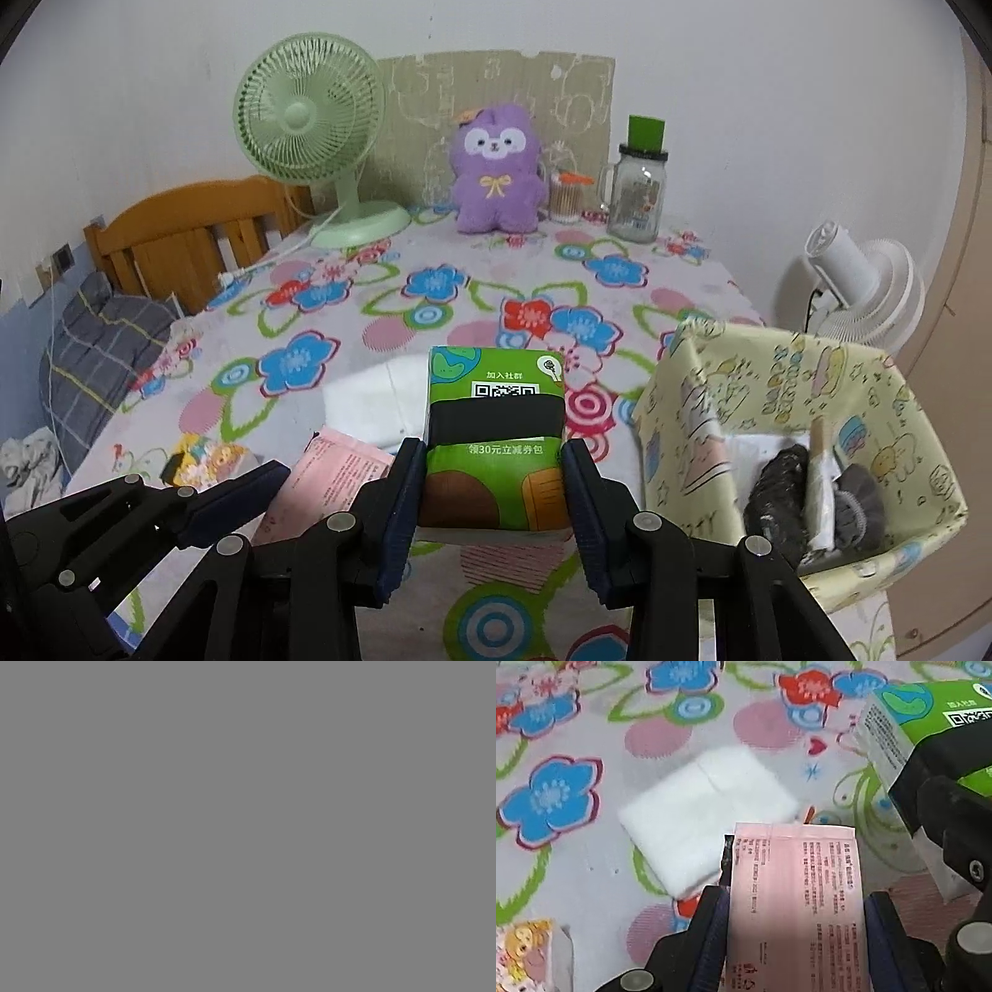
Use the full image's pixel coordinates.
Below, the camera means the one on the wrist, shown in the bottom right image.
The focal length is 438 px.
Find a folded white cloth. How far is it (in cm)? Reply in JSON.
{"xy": [710, 817], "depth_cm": 23.3}
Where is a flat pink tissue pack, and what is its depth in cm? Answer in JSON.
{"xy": [797, 973], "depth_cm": 10.7}
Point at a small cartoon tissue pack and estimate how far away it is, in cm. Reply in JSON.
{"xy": [504, 966], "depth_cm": 15.9}
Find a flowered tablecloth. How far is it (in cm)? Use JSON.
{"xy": [554, 789], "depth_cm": 28.1}
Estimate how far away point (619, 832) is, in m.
0.253
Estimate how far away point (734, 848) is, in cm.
13.2
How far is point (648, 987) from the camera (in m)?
0.072
